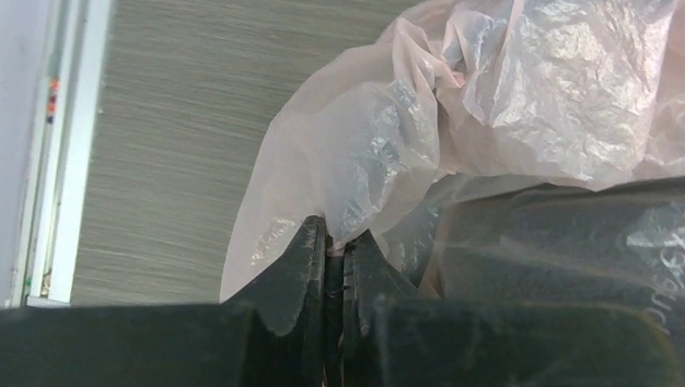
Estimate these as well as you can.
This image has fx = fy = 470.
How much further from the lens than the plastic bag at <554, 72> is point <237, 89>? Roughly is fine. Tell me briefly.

Approximately 273 mm.

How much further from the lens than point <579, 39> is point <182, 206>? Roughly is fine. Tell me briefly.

Approximately 283 mm.

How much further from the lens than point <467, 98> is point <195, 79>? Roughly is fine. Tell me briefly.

Approximately 276 mm.

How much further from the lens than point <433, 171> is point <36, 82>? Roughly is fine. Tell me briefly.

Approximately 318 mm.

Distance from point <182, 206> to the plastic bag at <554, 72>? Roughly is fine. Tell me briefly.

Roughly 347 mm in a straight line.

